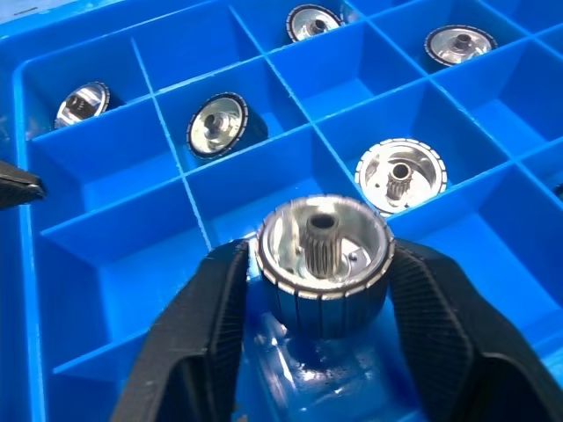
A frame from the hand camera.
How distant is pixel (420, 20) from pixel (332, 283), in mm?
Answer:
155 mm
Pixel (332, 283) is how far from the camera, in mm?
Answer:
83 mm
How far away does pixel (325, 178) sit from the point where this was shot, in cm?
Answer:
14.4 cm
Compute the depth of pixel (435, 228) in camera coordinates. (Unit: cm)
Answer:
13.3 cm
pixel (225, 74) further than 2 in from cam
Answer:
yes
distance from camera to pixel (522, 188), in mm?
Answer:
115 mm
